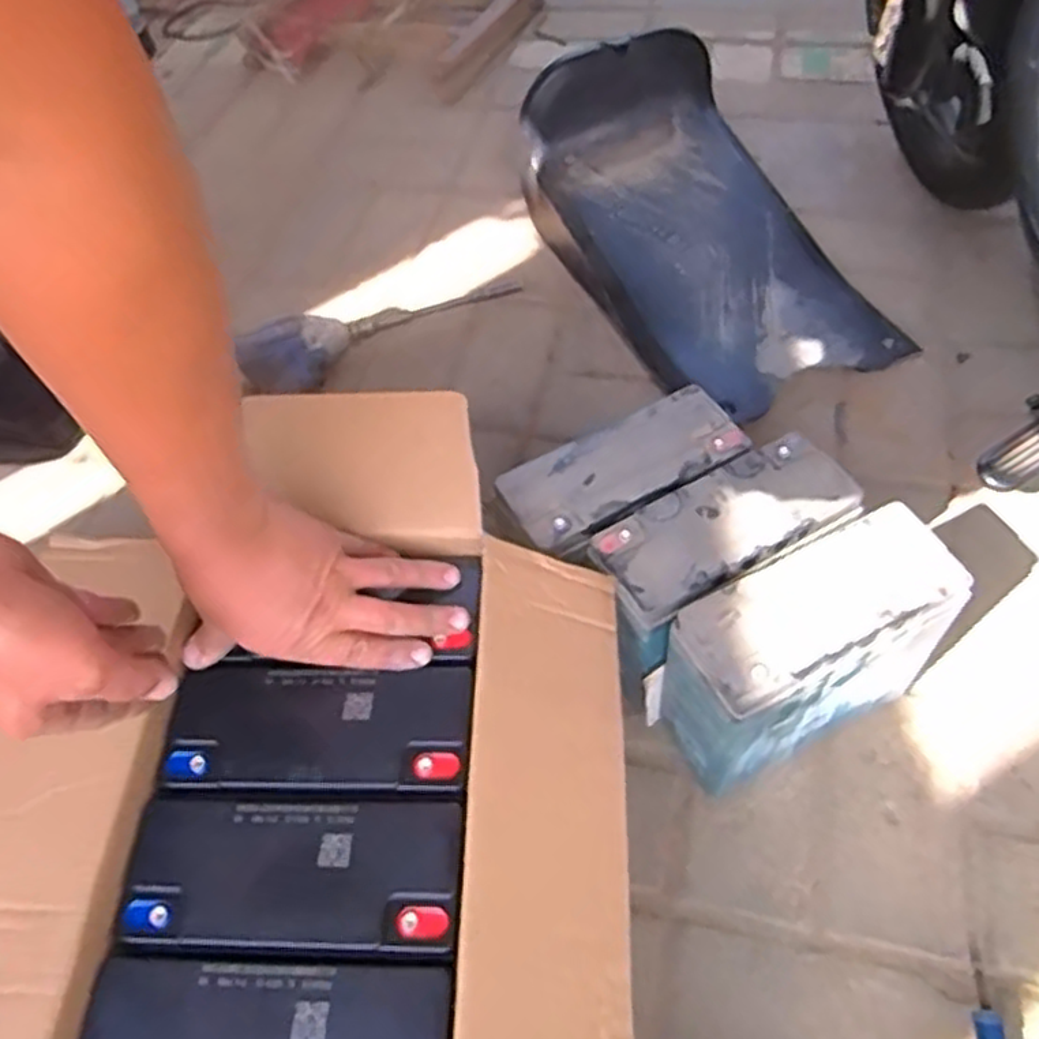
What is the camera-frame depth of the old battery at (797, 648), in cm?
59.4
